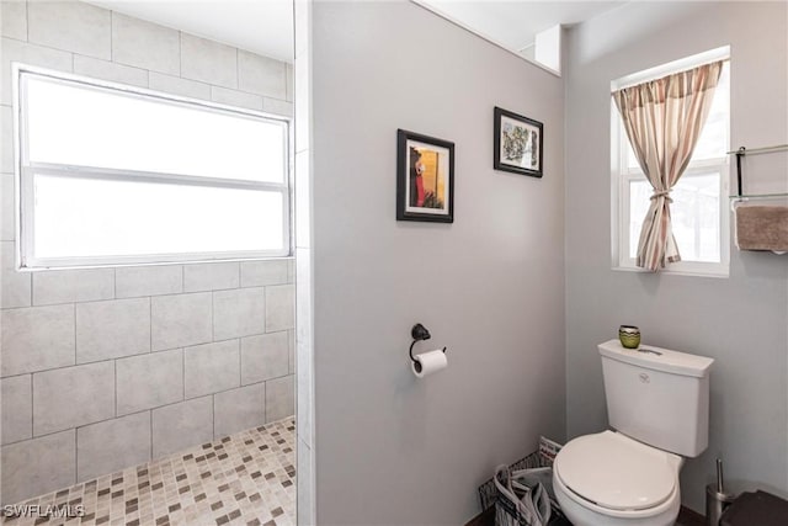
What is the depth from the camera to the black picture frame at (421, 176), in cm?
156.2
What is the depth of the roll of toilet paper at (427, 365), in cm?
148.2
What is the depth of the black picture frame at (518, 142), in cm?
197.3
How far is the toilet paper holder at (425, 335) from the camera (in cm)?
154.6
